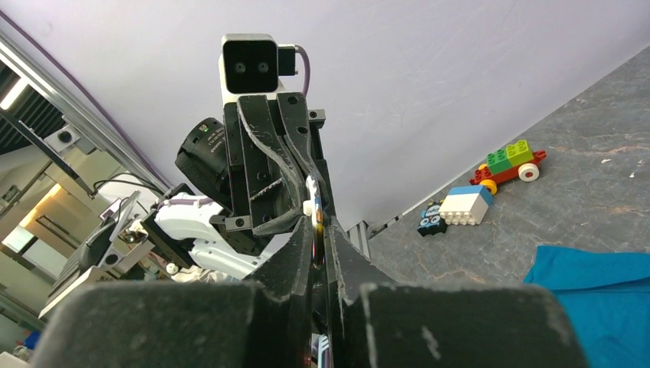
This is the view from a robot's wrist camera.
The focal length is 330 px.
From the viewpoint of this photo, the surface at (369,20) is 62.0 cm away.
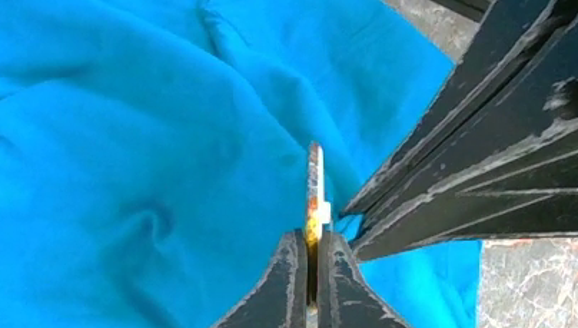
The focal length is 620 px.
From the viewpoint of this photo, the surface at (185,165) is 27.6 cm away.
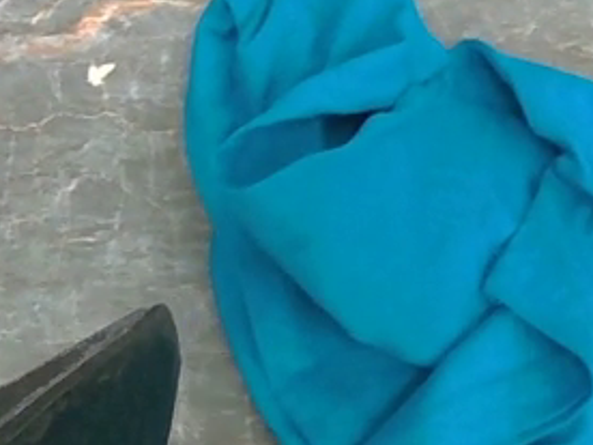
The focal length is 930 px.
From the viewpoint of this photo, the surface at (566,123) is 33.3 cm away.
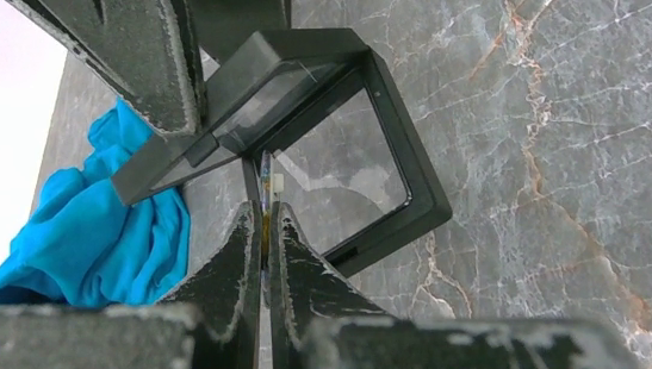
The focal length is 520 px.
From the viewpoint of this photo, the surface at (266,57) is 11.9 cm away.
